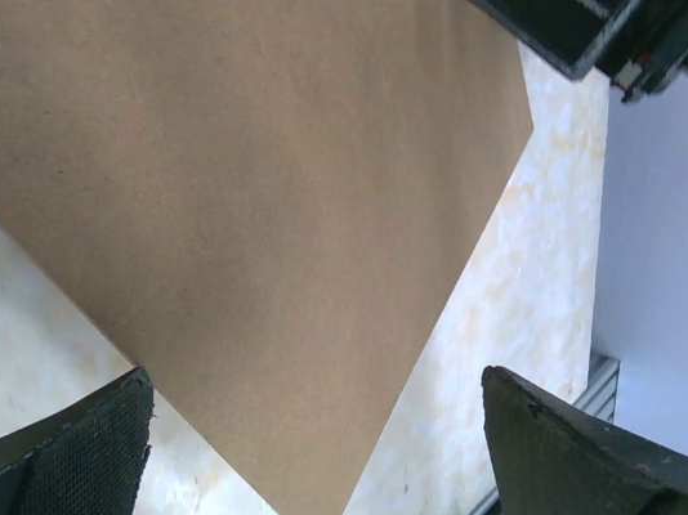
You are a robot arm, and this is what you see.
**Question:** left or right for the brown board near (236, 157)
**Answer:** left

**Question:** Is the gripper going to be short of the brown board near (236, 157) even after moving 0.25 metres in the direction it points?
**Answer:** no

